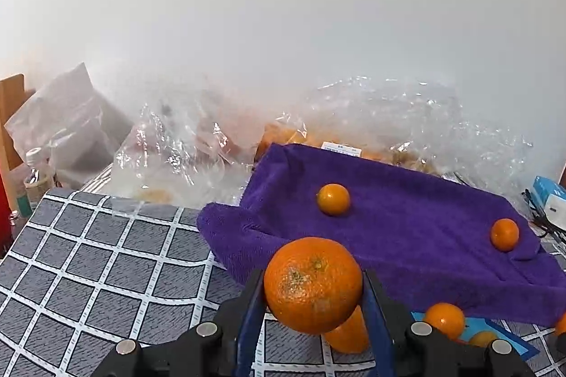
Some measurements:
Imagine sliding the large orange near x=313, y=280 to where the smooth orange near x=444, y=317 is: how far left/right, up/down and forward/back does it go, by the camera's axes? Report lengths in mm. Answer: Right by 91 mm; down by 50 mm; forward by 68 mm
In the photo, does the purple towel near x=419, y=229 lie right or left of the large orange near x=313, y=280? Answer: Right
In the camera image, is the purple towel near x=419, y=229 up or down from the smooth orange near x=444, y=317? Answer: Up
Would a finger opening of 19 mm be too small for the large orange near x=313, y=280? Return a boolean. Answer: True
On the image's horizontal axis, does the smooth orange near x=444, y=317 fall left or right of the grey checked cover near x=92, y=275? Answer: Right
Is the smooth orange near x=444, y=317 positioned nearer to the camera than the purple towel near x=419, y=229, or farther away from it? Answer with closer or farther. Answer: Closer
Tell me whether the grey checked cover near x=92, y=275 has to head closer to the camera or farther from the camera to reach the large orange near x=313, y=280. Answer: Closer
